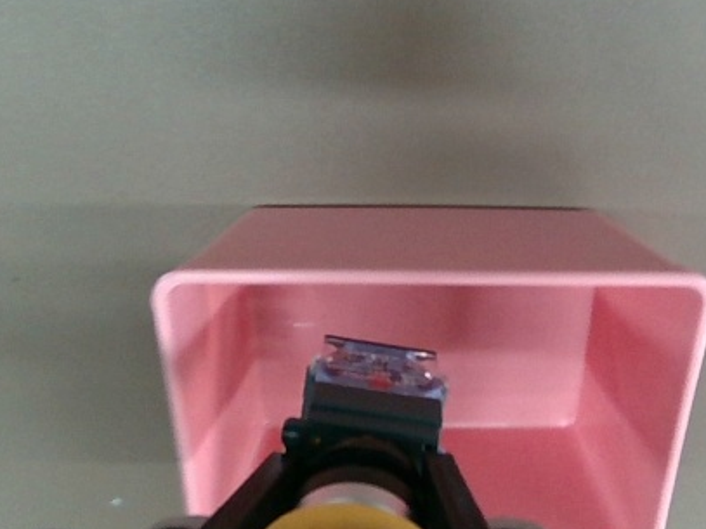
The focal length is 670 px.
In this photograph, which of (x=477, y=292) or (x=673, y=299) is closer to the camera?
(x=673, y=299)

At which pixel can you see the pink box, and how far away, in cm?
(647, 385), 20.3 cm

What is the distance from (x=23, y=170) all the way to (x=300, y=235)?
0.337 feet

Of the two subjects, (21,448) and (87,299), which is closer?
(87,299)

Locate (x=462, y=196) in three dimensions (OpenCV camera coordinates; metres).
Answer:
(0.039, -0.024, 0.234)

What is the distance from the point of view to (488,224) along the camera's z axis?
217 mm

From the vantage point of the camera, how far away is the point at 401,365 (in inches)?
6.76

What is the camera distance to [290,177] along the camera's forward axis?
0.233 m

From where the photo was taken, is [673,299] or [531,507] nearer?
[673,299]

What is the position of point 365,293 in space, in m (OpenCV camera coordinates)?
(0.005, 0.011, 0.246)

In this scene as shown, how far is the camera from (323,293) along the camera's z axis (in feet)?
0.809

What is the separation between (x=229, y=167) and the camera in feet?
0.761

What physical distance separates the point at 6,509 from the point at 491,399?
20.7 centimetres

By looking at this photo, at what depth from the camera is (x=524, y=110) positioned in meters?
0.220

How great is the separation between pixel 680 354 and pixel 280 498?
116 millimetres

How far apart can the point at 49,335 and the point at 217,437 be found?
91 millimetres

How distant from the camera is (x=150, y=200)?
238 millimetres

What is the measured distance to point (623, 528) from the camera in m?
0.221
